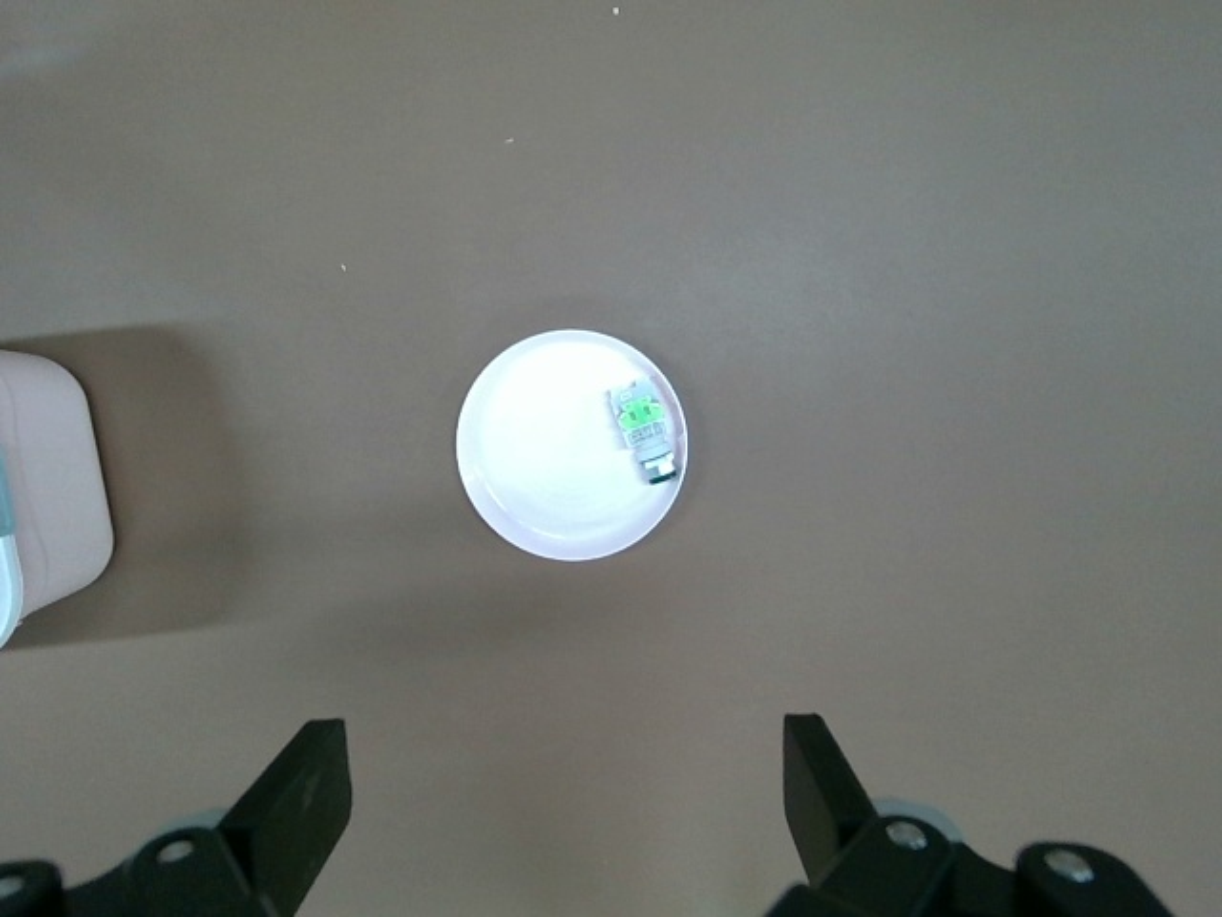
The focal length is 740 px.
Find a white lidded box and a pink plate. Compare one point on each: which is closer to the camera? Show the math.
White lidded box: at (48, 480), depth ≈ 53.4 cm
Pink plate: at (545, 461), depth ≈ 60.1 cm
Compare the depths: 53.4 < 60.1
Closer to the camera: white lidded box
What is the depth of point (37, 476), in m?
0.522
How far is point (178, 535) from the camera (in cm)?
62.1
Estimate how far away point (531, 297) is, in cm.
59.4
